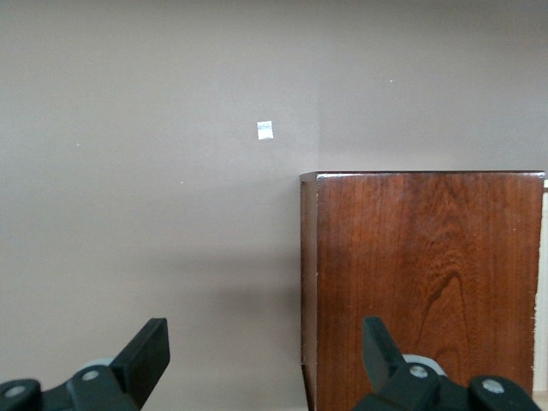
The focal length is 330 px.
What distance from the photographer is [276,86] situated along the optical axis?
54.8 cm

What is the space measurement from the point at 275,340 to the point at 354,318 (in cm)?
25.9

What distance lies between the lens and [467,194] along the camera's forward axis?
0.362m

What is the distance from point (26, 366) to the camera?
1.895 feet

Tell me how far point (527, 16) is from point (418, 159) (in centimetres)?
29.2

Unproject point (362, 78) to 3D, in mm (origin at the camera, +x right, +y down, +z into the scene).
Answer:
(143, -218, 551)

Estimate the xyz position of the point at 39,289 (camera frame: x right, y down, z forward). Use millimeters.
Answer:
(-409, 139, 567)

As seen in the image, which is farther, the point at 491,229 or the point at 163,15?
the point at 163,15

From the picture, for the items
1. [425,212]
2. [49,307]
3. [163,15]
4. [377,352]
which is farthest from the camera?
[49,307]

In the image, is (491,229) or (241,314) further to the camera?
(241,314)

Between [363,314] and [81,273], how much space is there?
475 millimetres

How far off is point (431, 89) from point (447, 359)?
1.375 ft

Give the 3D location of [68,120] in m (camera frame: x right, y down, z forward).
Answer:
(-0.345, -0.147, 0.544)

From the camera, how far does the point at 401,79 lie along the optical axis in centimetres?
55.2

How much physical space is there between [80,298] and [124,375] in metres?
0.547

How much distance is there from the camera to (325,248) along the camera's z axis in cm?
36.2

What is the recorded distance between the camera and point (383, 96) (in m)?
0.554

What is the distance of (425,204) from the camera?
36.1 cm

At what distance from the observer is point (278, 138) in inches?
21.89

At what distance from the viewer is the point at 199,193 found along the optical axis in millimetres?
560

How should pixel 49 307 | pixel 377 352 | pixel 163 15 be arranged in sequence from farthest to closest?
pixel 49 307, pixel 163 15, pixel 377 352

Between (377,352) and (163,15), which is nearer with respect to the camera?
(377,352)

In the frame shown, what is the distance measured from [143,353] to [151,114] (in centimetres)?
49.6
